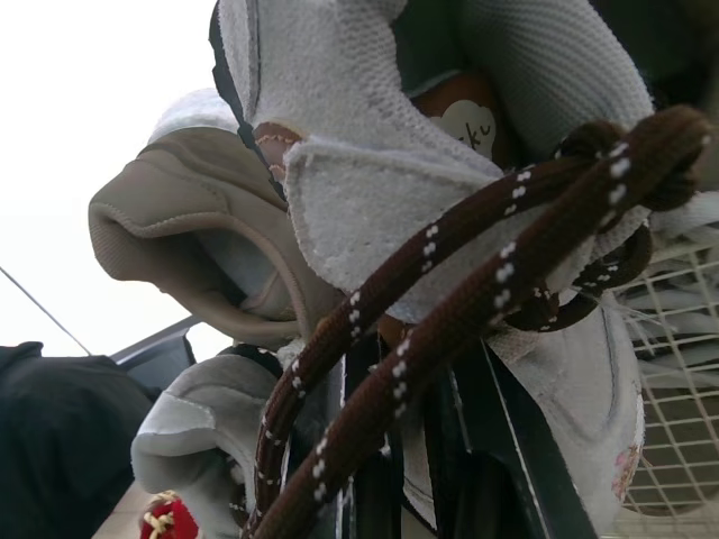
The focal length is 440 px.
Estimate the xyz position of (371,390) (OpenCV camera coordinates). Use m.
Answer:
(0.001, 0.015, 0.055)

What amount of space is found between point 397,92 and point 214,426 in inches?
4.87

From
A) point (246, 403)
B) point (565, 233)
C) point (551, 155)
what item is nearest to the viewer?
point (565, 233)

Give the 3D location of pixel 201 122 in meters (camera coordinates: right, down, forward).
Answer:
(-0.060, -0.056, 0.165)

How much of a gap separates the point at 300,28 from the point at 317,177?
0.024m

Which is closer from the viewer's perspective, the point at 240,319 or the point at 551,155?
the point at 551,155

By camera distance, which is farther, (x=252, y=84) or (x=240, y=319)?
(x=240, y=319)

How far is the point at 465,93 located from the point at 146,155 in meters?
0.121

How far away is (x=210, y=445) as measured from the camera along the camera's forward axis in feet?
0.492

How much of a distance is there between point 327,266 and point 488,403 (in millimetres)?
32

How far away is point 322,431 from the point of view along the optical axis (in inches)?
2.42

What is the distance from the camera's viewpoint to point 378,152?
64 millimetres

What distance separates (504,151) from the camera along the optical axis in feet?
0.282

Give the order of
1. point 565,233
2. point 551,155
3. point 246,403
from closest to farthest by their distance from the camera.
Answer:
1. point 565,233
2. point 551,155
3. point 246,403

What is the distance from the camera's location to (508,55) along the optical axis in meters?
0.075

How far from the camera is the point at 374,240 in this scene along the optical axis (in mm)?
68

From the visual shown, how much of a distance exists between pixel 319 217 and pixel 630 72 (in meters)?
0.052

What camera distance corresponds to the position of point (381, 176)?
0.065m

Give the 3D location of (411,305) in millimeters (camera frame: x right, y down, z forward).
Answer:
(8, 5, 67)

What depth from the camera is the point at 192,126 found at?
0.162 metres

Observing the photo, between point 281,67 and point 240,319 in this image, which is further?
point 240,319

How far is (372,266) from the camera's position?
6.9cm
